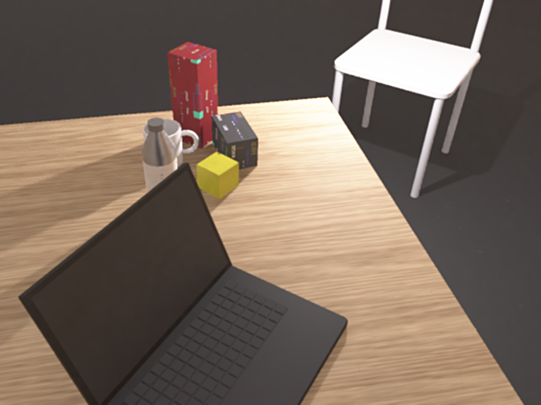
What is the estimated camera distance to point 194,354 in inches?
31.06

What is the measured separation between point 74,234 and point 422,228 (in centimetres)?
138.1

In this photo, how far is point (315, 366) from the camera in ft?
2.572

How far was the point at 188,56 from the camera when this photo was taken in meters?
1.113

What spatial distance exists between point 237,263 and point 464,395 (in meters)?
0.407

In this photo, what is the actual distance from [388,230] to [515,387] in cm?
80.0

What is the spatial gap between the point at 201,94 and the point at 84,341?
62.5 cm

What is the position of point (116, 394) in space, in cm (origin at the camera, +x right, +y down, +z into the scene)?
(-21.1, 26.3, 73.2)

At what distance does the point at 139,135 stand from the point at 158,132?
1.082 feet

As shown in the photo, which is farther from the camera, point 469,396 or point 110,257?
point 469,396

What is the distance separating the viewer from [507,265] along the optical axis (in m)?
1.893

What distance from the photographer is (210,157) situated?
1099 millimetres

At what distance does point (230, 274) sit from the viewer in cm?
91.7

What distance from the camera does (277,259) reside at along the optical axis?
967 millimetres

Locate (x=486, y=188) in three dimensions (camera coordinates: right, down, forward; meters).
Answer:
(0.864, -0.056, 2.232)

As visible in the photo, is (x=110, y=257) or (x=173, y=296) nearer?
(x=110, y=257)

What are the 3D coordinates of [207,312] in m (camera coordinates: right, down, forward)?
(-0.099, 0.174, 0.849)

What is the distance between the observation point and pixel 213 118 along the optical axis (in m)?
1.197

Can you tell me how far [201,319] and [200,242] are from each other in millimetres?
122

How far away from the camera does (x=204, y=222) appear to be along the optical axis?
2.876ft
